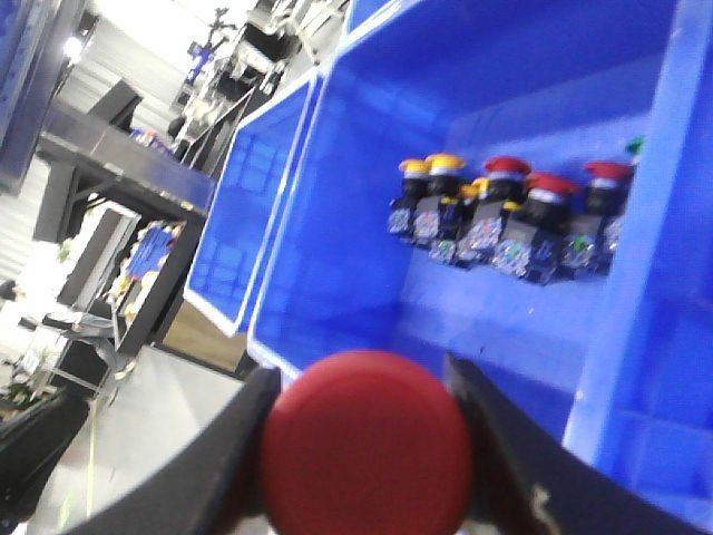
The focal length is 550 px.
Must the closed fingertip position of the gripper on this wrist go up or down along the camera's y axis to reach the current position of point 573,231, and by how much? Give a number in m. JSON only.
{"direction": "up", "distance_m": 0.049}

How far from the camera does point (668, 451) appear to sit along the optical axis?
8.03 inches

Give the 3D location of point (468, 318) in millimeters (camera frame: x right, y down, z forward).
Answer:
(109, 60, 518)

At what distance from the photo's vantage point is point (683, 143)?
0.194 meters

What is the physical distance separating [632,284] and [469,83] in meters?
0.391

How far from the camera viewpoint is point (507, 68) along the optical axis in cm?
49.2

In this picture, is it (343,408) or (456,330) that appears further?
(456,330)

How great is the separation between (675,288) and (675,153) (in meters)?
0.047

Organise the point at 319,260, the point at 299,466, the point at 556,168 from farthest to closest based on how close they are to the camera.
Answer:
the point at 319,260 > the point at 556,168 > the point at 299,466

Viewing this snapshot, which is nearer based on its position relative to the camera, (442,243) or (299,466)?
(299,466)

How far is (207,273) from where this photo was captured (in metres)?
1.001

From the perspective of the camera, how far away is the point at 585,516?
0.206 ft

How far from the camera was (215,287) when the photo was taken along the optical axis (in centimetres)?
100.6

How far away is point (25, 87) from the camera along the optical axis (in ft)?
2.777

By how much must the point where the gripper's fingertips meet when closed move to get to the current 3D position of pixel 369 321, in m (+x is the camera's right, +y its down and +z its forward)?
(0.015, 0.043, 0.494)

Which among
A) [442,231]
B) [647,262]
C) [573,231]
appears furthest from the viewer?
[442,231]

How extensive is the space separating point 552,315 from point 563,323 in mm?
14

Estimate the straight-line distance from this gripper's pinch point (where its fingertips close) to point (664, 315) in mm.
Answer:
132

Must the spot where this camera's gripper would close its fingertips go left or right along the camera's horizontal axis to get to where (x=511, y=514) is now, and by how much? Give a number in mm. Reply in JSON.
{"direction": "right", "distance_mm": 18}

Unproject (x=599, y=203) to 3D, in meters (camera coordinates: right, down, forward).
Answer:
(0.172, -0.036, 0.384)

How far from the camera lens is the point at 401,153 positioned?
2.033 feet

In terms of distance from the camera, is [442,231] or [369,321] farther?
[369,321]

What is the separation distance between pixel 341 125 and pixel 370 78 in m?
0.059

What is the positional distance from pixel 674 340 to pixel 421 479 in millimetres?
149

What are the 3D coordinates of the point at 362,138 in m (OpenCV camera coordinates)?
(0.010, -0.126, 0.598)

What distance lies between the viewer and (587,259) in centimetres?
38.0

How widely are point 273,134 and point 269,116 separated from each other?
0.088 m
